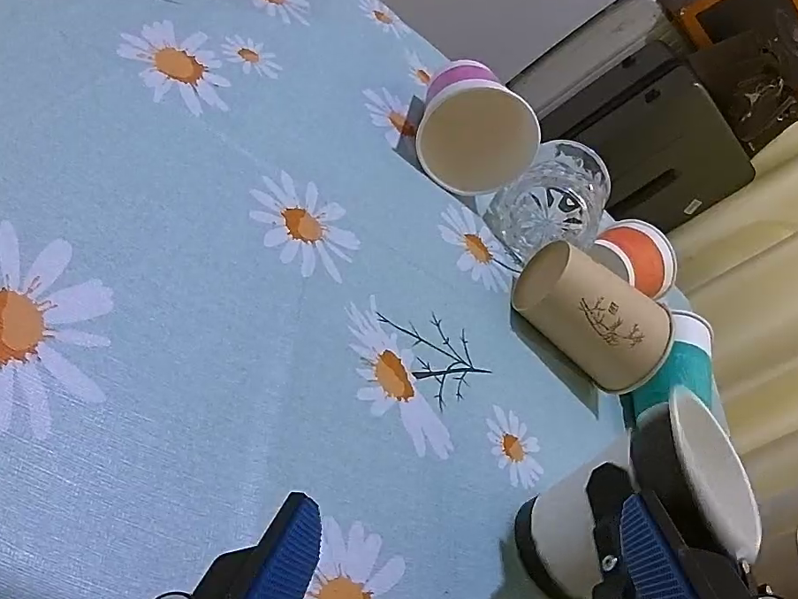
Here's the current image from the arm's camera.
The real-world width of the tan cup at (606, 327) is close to 2.2 inches.
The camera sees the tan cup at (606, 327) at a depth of 12.3 inches.
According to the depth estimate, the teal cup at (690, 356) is 14.8 inches from the camera.
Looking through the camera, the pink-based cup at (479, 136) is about 12.3 inches away.
